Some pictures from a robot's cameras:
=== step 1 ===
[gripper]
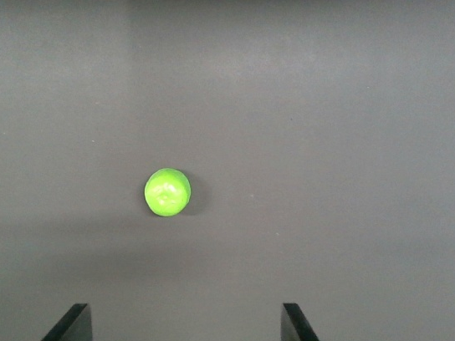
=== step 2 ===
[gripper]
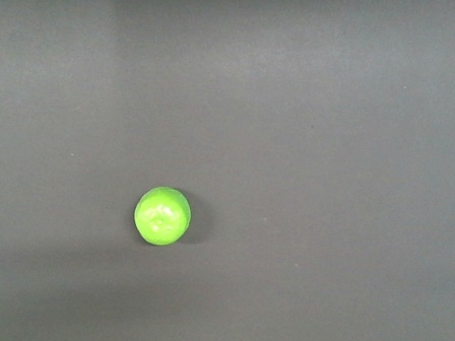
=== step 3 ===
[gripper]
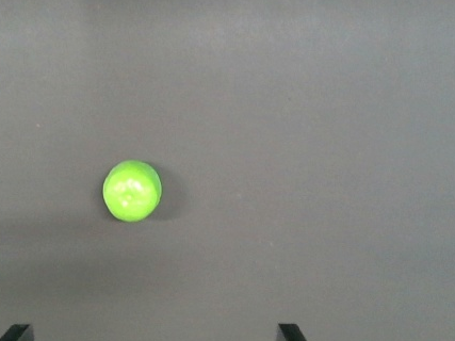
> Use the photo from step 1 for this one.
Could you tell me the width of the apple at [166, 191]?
7.6 centimeters
